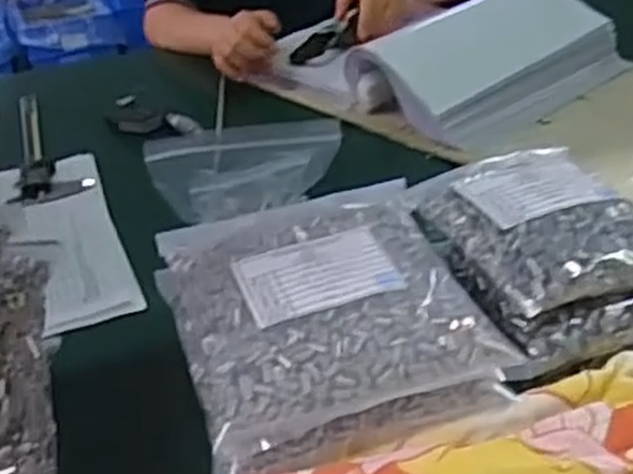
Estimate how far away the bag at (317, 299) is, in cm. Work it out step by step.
Endpoints: (207, 429), (523, 355)
True size ≈ 21.8 cm
Size in pixels = √((523 - 207)² + (429 - 355)²) = 325 px
Focal length ≈ 820 px
Distance from the camera = focal length × true size / size in pixels = 820 × 21.8 / 325 = 55.0 cm
